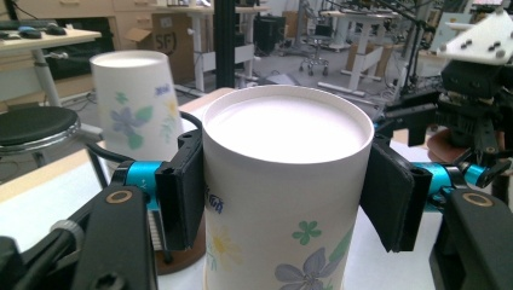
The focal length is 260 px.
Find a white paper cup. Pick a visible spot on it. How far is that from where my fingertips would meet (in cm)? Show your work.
Where the fingertips would meet: pixel (278, 162), depth: about 11.4 cm
White paper cup: pixel (287, 135), depth: about 8.5 cm
Forward = object depth - fingertip depth = 8.5 - 11.4 = -2.9 cm
Right of the fingertips: about 0.0 cm
Down from the fingertips: about -1.0 cm
Distance = sqrt(forward^2 + right^2 + down^2) = sqrt((-2.9)^2 + 0.0^2 + (-1.0)^2) = 3.1 cm
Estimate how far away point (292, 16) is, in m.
4.69
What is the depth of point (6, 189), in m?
0.36
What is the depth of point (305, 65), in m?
3.70
